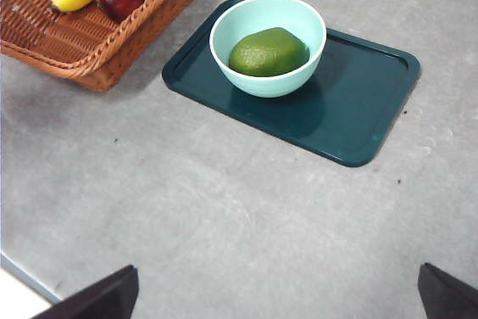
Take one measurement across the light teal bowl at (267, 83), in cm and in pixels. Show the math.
Actual size ≈ 11.6 cm
Edge pixels: (211, 31), (319, 58)
Apparent size = √((319 − 211)² + (58 − 31)²) = 111 px
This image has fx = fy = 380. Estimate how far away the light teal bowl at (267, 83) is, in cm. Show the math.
Depth = focal length × actual size ÷ apparent size = 380 × 11.6 ÷ 111 = 39.7 cm
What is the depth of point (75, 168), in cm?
40.7
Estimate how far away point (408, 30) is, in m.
0.47
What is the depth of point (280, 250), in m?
0.35
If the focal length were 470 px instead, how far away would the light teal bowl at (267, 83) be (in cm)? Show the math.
Depth = focal length × actual size ÷ apparent size = 470 × 11.6 ÷ 111 = 49.1 cm
